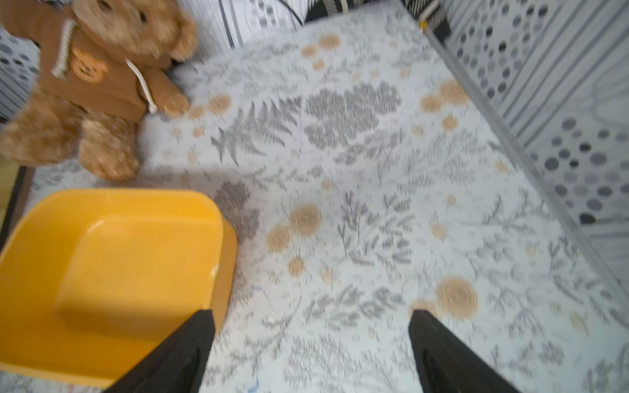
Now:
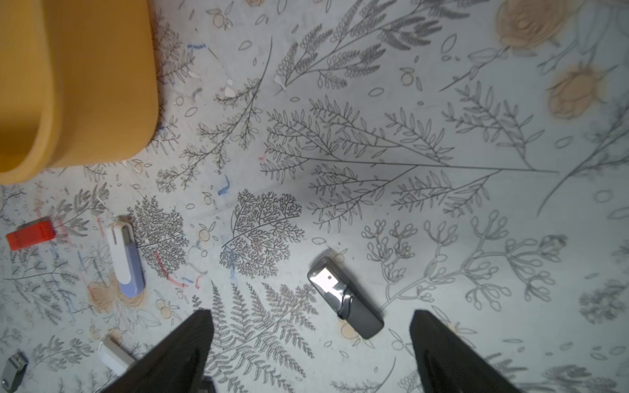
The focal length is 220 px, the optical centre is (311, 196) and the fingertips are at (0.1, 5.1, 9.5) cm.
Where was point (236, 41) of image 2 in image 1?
[281, 292]
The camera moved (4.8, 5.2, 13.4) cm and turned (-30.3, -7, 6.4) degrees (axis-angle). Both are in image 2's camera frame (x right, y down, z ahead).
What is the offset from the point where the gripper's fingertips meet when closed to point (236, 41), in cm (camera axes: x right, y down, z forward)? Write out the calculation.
In image 1: (281, 292)
Lens distortion: small, but non-square pixels can throw off triangulation
Depth by eye ~ 13.8 cm
Right of the camera ~ -4.7 cm
Down from the camera ~ -9.0 cm
Offset = (right, down, depth) - fingertips = (-4.7, -9.0, 13.8) - (0.1, 5.1, 9.5) = (-4.8, -14.1, 4.3) cm
Would closing now pinch that exact spot? no
